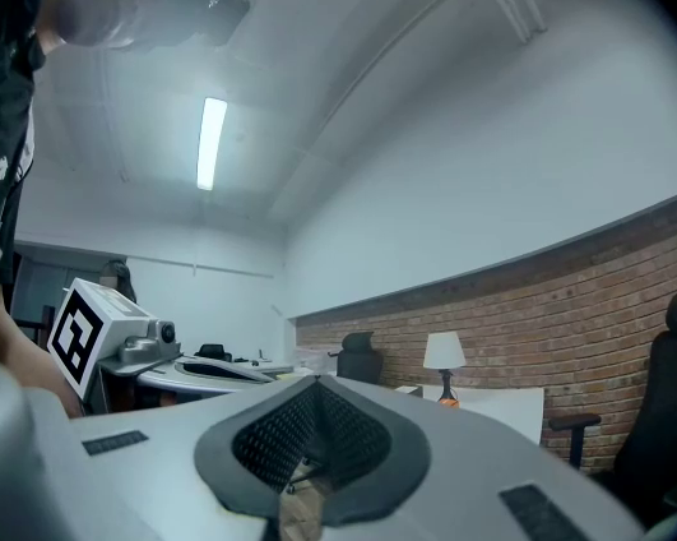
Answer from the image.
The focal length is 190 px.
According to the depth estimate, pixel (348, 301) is 1.8 meters from the camera.
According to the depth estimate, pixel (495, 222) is 0.9 meters from the camera.
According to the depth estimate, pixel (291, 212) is 3.1 meters from the camera.
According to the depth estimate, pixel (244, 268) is 2.9 meters from the camera.
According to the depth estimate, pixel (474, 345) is 1.0 meters from the camera.
